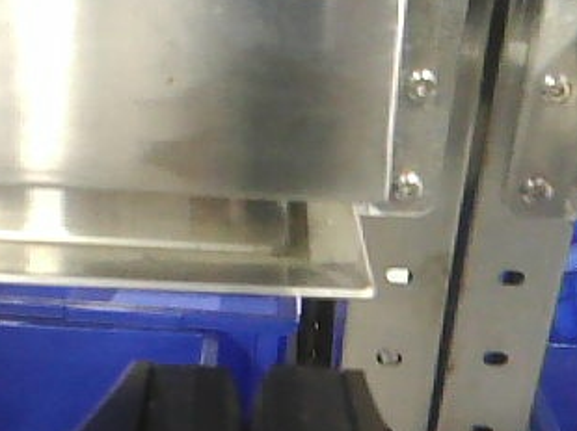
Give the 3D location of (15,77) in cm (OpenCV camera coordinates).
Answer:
(-7.9, -4.1, 26.4)

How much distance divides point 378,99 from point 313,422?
7.28 inches

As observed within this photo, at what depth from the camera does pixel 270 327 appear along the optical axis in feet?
2.929

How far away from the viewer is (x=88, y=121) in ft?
0.887

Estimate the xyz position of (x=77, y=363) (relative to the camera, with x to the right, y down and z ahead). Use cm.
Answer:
(-20.4, 14.3, 87.5)

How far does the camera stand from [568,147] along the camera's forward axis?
0.424m

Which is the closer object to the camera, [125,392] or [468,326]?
[125,392]

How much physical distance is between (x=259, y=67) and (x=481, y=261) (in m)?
0.221

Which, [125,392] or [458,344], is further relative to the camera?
[458,344]

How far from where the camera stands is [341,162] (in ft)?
0.923

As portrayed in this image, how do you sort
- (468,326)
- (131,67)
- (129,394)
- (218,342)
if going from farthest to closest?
(218,342) → (468,326) → (131,67) → (129,394)

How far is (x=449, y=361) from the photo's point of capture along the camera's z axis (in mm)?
476

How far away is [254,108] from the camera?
272 mm

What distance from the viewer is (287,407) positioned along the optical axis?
0.341 ft

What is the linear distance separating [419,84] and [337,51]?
0.140 metres

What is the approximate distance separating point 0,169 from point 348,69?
0.357ft

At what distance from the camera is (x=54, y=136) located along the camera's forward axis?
0.890ft

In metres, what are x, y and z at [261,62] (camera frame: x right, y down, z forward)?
(-0.008, -0.045, 0.267)

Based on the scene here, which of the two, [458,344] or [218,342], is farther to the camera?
[218,342]

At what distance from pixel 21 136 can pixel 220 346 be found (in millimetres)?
637

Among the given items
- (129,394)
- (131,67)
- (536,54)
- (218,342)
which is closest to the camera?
(129,394)

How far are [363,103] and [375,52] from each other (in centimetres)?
1.5

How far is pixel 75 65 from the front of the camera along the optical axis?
264mm
